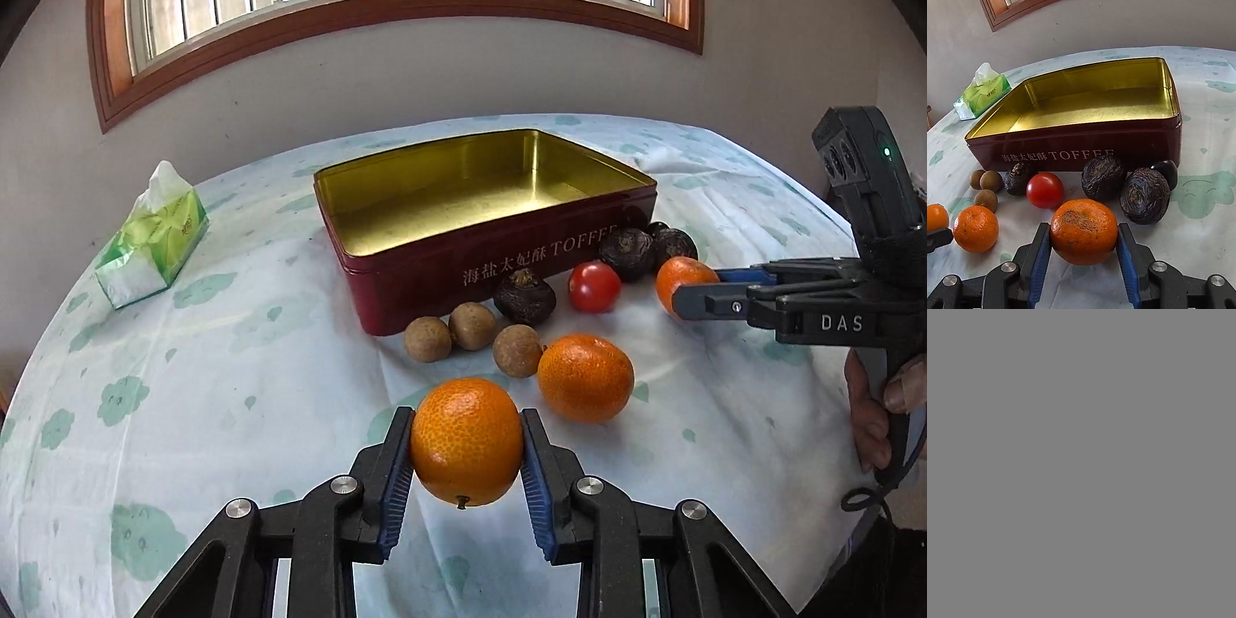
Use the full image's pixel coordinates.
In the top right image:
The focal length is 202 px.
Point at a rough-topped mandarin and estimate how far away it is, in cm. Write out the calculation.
Location: (1084, 230)
Edges: (1050, 232), (1117, 232)
Span in pixels = 1117 − 1050 = 67 px
True span ≈ 3.8 cm
Distance = focal length × true span / span in pixels = 202 × 3.8 / 67 = 11.5 cm
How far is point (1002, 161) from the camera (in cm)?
21.6
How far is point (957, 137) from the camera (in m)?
0.37
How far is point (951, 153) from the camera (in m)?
0.33
